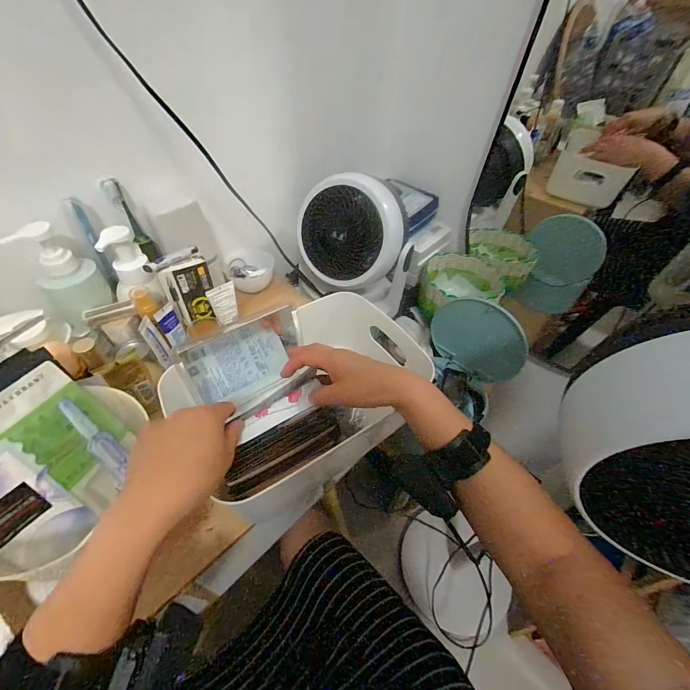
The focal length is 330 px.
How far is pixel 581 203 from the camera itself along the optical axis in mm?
952

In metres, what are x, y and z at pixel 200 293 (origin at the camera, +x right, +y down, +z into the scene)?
(-0.223, -0.080, 0.513)

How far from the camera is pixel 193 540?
37.4 cm

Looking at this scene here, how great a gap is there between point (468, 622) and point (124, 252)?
1.14m

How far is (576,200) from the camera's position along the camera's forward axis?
38.08 inches

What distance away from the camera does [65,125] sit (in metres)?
0.40

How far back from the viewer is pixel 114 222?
0.47m

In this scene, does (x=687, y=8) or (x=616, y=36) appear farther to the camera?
(x=616, y=36)

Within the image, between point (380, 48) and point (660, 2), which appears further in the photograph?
point (660, 2)

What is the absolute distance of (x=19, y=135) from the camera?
37.8 centimetres

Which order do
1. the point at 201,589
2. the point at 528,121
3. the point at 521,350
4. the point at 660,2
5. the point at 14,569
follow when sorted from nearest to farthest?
the point at 14,569, the point at 201,589, the point at 521,350, the point at 528,121, the point at 660,2

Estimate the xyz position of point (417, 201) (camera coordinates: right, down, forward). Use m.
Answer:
(0.165, -0.328, 0.760)

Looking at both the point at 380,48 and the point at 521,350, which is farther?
the point at 380,48

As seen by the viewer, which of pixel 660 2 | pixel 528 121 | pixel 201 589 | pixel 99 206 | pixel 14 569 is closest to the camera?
pixel 14 569

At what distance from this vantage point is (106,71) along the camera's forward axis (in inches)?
15.53

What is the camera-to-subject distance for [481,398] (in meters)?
0.66

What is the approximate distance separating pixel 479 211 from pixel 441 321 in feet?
1.54

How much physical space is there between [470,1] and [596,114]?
79.7cm

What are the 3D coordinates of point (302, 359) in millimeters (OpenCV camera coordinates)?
(-49, 17, 384)

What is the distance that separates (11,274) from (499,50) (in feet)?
2.68

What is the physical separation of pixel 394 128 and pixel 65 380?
0.78 meters

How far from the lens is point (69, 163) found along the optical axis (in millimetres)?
413

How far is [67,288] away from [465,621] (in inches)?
45.00
